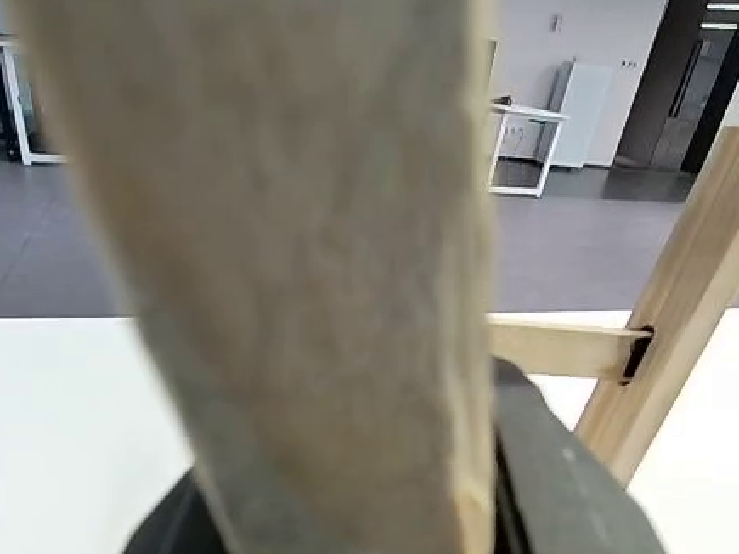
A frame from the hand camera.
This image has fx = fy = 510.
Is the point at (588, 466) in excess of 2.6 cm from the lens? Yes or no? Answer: yes
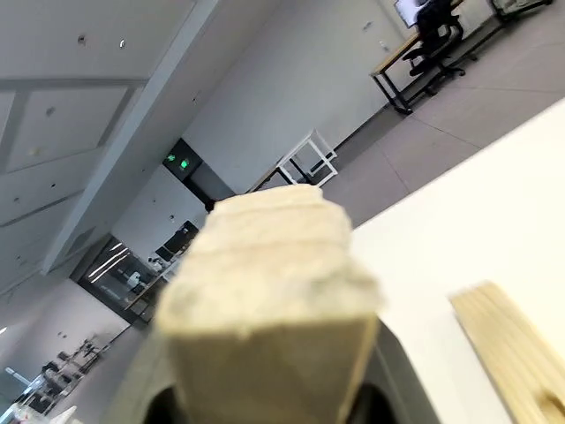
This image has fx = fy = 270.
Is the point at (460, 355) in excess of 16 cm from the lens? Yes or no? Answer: yes
